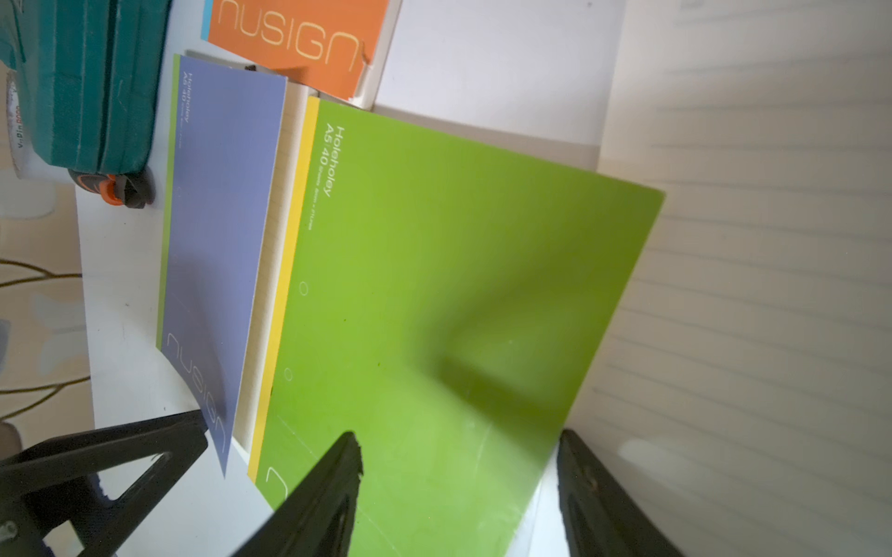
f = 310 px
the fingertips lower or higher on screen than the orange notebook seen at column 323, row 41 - Lower.
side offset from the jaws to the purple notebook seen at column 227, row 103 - Left: 12.5 cm.
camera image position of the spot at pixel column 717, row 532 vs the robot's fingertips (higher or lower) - Lower.
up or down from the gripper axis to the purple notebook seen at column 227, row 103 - Up.
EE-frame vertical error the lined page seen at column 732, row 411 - Up: 2.5 cm.
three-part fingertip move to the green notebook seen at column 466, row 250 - Right: 0.5 cm / up: 4.7 cm / forward: 3.7 cm.
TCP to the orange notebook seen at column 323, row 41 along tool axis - 9.7 cm.
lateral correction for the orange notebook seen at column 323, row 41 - Left.
